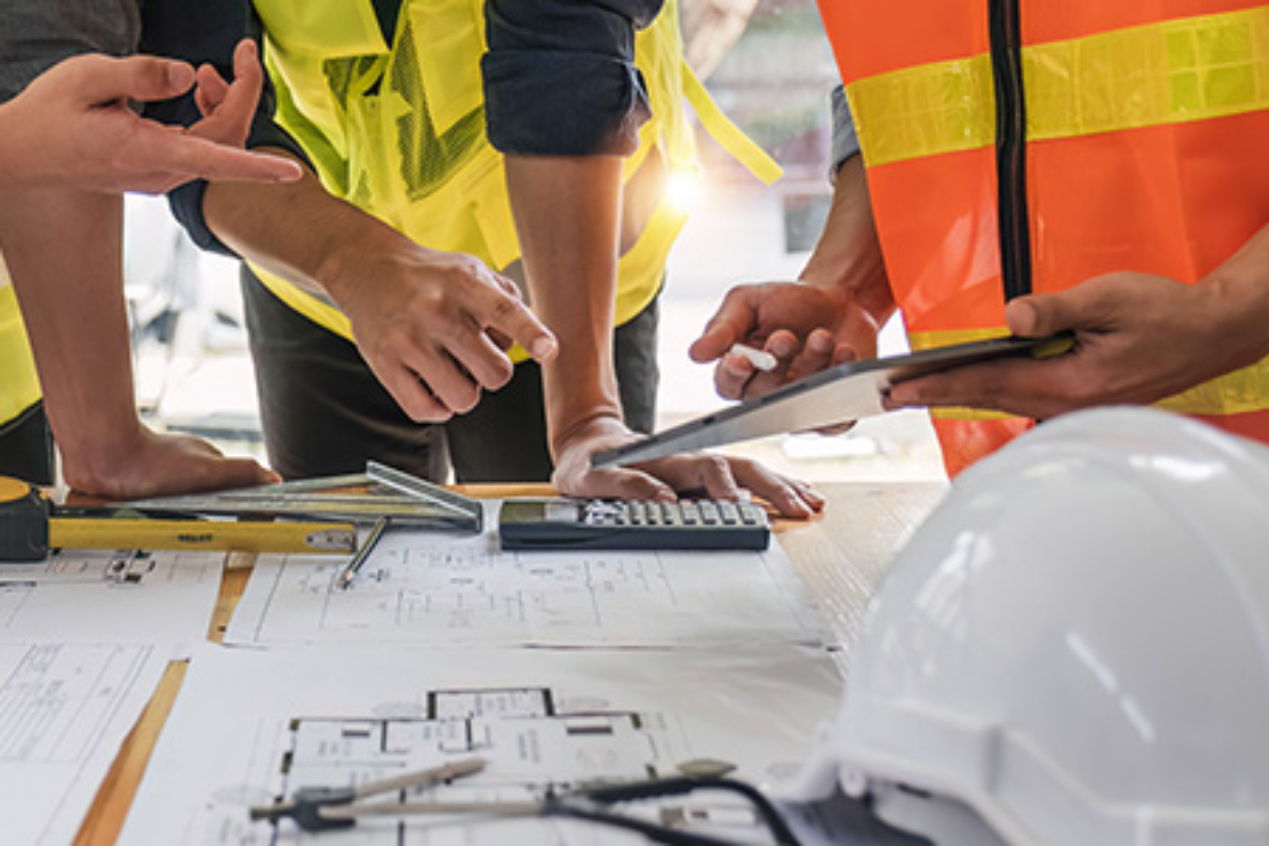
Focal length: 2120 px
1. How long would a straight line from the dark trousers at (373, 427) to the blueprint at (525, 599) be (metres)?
Somewhere around 0.56 m.
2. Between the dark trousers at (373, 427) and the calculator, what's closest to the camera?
The calculator, it seems.
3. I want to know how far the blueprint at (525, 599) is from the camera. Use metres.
1.21 m.
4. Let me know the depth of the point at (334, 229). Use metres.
It's 1.45 m away.
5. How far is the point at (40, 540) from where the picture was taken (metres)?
It's about 1.27 m away.
